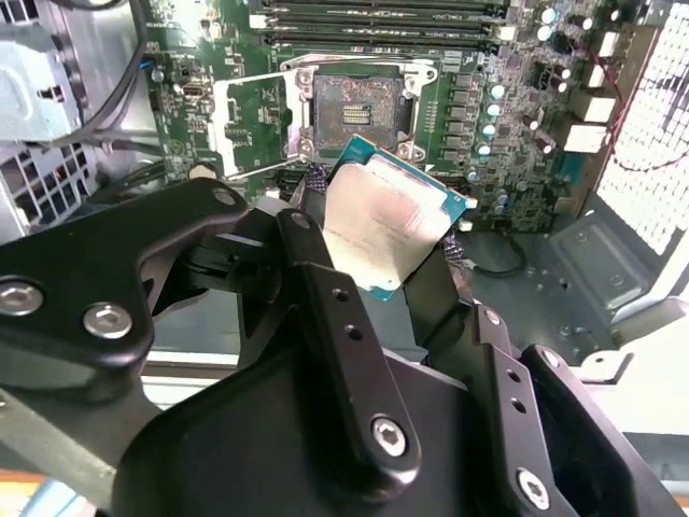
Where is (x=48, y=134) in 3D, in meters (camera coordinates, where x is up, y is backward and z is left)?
(0.065, -0.225, 0.156)

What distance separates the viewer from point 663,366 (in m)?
0.222

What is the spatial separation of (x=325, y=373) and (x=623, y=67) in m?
0.289

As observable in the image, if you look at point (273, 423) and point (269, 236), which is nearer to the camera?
point (273, 423)

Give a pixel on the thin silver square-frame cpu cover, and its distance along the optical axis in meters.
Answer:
(253, 123), 0.302 meters

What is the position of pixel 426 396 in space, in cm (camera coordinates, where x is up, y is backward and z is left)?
(-2.7, -8.3, -1.6)

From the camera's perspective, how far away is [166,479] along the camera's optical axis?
0.164ft

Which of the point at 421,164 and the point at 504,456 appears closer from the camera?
the point at 504,456

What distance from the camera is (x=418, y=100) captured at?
0.285 metres

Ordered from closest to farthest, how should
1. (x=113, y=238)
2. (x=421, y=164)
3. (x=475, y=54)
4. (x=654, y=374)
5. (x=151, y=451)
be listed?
1. (x=151, y=451)
2. (x=113, y=238)
3. (x=654, y=374)
4. (x=475, y=54)
5. (x=421, y=164)

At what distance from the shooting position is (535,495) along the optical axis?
2.55 inches

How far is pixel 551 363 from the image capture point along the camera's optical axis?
0.109m

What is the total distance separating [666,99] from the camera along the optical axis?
8.83 inches

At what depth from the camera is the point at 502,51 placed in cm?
26.4

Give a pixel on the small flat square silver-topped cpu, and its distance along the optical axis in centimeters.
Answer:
[401,210], 14.2 centimeters

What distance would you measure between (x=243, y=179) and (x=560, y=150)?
233 mm

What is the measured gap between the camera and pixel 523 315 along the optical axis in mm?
270

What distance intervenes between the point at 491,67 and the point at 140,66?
0.220 meters

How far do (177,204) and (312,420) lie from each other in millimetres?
55
